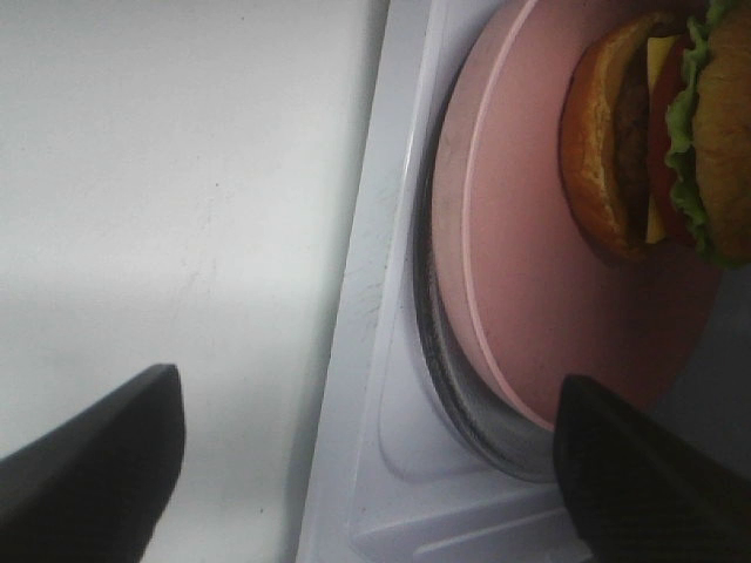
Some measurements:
To nudge the burger at (x=655, y=146) with the gripper, which way should the gripper head, right or left, from the camera's view?
Answer:
right
Were the burger at (x=655, y=146) moved across to the gripper's other side, would it appear right of the gripper in the image?
Answer:
no
